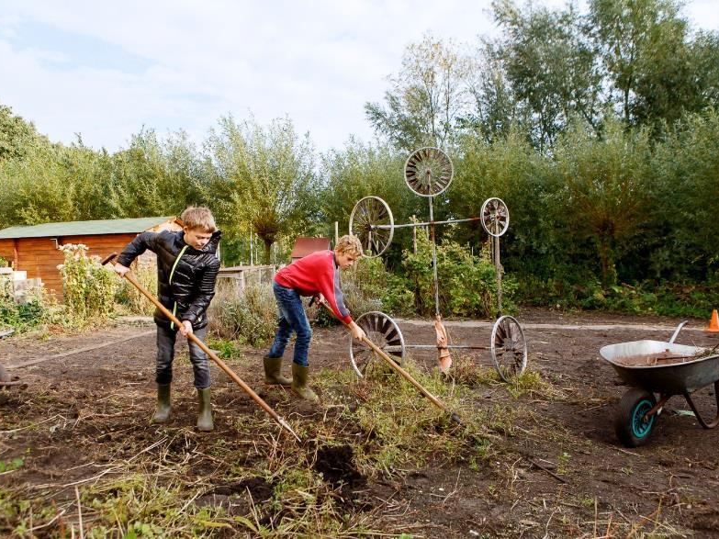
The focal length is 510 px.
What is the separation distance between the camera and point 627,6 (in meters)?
16.8

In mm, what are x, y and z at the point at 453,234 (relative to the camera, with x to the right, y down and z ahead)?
(2426, -905, 13338)

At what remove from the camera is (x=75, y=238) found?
14.7 m

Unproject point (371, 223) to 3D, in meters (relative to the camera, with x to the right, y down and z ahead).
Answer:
(0.15, -0.59, 6.64)

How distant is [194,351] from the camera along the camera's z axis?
390cm

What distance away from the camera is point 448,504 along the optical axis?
285 cm

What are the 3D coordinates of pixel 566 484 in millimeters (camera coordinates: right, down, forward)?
(1246, 1297, 3114)

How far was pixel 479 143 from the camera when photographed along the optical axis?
537 inches

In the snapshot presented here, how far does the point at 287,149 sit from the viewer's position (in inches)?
741

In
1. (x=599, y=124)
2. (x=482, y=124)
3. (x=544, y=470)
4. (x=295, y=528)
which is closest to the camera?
(x=295, y=528)

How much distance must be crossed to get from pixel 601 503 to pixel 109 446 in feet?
10.1

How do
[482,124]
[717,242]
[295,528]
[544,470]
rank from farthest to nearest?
[482,124]
[717,242]
[544,470]
[295,528]

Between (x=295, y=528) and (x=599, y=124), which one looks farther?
(x=599, y=124)

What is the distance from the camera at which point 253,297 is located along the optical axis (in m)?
8.54

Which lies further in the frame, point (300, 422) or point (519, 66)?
point (519, 66)

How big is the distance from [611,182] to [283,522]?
35.9ft

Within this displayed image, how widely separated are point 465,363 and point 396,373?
0.88 metres

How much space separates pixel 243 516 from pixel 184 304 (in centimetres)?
179

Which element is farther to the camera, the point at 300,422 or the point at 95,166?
the point at 95,166

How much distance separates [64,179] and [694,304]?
2334 centimetres

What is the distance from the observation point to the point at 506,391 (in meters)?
5.15

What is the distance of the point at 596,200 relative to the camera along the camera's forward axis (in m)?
11.5

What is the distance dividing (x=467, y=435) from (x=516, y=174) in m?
10.4
